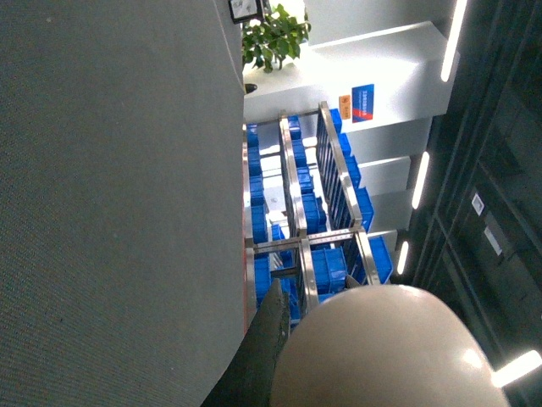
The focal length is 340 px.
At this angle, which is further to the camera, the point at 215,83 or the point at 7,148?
the point at 215,83

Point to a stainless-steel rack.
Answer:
[301,209]

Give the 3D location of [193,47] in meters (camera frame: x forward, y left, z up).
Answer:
(0.708, 0.178, 0.342)

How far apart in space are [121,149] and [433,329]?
0.343 metres

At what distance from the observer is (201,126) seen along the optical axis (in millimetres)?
665

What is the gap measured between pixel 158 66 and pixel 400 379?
53.1 cm

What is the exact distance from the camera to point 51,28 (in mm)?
268

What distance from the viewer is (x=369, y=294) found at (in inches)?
3.37

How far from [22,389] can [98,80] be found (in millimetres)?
263

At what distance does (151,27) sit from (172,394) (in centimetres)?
48.6

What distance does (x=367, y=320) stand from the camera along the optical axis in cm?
7.9

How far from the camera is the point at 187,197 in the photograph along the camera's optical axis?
1.705 ft

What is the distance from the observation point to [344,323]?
8.0cm

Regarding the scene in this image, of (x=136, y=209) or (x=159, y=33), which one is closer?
(x=136, y=209)

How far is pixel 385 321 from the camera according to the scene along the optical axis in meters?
0.077

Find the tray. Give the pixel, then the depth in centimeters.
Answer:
(381, 348), 7.2 centimeters

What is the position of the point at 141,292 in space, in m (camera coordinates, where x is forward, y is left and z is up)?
(0.333, 0.135, -0.079)

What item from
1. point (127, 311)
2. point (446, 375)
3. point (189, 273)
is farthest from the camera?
point (189, 273)

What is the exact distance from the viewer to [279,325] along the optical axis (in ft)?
0.297
